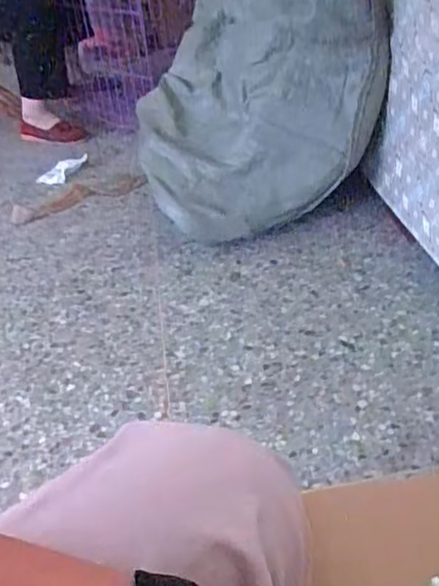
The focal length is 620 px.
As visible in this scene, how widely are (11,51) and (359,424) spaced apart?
6.879 ft

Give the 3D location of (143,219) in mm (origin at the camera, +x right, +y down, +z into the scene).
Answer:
(-195, -187, 1615)

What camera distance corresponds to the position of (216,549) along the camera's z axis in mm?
291

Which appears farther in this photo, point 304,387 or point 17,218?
point 17,218

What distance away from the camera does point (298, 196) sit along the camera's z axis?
146.3 centimetres

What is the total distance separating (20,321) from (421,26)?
3.265 ft

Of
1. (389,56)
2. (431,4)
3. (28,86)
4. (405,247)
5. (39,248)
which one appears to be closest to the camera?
(431,4)

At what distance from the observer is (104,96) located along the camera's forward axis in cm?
231.1

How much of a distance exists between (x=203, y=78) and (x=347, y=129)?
42.9 cm

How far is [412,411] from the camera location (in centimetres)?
102.8

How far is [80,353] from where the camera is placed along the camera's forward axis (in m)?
1.259

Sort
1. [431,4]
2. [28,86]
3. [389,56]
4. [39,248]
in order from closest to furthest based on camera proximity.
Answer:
[431,4] < [389,56] < [39,248] < [28,86]

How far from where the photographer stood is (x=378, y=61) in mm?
1246

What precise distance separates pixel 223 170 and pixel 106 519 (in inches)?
48.23

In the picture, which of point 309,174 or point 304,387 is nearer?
point 304,387

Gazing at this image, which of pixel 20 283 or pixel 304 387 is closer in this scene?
pixel 304 387

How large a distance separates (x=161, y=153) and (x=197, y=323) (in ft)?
1.629

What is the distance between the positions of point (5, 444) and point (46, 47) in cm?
176.3

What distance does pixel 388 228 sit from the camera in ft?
4.806

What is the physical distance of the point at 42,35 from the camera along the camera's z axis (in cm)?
232.3

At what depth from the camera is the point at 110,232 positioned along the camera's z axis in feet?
5.341

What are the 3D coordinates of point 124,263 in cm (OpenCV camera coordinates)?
(-22.9, -6.9, 151.0)

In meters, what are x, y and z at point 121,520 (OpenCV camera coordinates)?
(-0.047, 0.110, 0.300)
